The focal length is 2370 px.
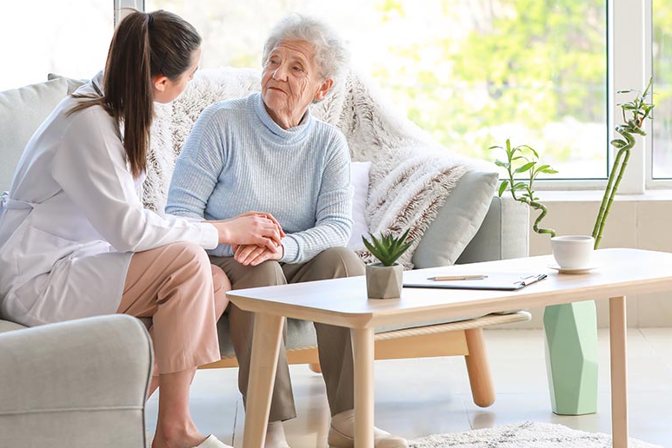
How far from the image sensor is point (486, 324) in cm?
596

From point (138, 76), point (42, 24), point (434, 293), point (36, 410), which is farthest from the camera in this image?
point (42, 24)

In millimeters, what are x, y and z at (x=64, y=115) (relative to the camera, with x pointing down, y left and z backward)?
(-241, 599, -5224)

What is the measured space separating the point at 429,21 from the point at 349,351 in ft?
11.9

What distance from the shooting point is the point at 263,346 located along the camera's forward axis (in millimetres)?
4519

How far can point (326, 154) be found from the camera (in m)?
6.12

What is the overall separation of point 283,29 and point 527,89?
312 centimetres

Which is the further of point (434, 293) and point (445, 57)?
point (445, 57)

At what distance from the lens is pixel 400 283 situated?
4.36 m

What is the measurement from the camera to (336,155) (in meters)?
6.14

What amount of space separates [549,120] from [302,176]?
316 centimetres

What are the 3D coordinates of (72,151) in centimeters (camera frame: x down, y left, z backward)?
(-16, 57, -513)

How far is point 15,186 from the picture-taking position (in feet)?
17.6

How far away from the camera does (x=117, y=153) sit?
5.16 metres

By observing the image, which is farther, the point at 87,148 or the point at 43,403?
the point at 87,148

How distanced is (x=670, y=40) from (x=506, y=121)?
0.69 metres

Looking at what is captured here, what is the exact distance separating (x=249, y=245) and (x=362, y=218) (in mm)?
1260

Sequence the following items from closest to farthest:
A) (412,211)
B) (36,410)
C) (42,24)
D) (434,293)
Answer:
(36,410)
(434,293)
(412,211)
(42,24)

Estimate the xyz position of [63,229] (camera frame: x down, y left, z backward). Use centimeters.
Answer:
(1, 61, -531)

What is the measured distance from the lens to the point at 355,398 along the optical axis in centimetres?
408

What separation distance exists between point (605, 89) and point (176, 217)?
3706mm

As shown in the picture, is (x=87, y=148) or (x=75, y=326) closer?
(x=75, y=326)

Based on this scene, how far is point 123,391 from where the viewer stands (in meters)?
3.24
